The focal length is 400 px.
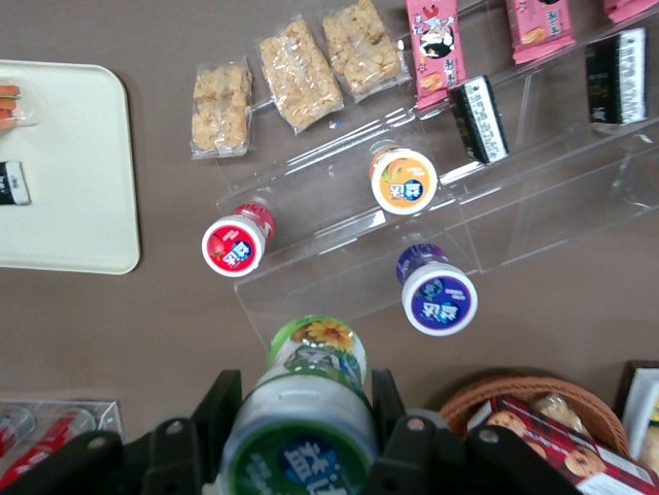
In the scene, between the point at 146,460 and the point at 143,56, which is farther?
the point at 143,56

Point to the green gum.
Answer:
[304,414]

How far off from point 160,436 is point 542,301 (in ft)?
1.79

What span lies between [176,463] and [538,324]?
0.56m

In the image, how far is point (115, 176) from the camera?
0.51 m

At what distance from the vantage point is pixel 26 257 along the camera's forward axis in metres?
0.55

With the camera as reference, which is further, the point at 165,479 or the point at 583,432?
the point at 583,432

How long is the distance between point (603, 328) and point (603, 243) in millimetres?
124

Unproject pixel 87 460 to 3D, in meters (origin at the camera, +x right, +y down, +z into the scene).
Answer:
(-0.058, 0.050, 0.092)

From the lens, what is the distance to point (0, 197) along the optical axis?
493mm

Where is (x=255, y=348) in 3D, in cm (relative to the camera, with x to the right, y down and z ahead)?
(-11.3, 14.4, 57.4)

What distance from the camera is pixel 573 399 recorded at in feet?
1.73

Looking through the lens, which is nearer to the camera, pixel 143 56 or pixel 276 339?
pixel 276 339

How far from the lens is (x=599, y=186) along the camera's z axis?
486 mm

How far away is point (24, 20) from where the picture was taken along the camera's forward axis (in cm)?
46.3

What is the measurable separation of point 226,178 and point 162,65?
0.15 metres

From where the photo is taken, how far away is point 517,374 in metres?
0.57

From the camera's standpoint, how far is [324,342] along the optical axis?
168 mm
